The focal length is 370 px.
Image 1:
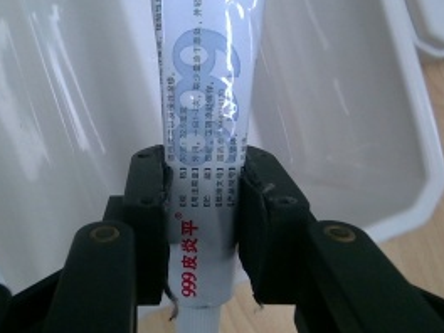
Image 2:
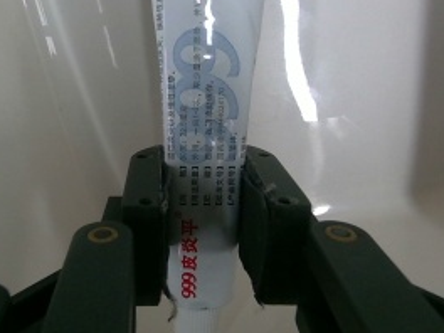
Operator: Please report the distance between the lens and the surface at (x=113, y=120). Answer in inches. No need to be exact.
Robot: 5in
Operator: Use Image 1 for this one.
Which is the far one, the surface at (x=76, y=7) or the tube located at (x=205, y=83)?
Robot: the surface at (x=76, y=7)
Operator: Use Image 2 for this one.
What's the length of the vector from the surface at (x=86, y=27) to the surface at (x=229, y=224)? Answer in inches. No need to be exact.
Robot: 3in
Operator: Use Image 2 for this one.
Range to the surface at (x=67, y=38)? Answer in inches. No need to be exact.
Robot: 5in
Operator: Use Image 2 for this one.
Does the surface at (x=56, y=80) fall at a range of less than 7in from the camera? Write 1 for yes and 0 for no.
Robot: 1
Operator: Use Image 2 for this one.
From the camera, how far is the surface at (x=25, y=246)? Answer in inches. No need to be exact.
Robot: 6in
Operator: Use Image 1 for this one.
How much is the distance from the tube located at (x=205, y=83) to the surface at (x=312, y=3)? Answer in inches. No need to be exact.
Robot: 8in
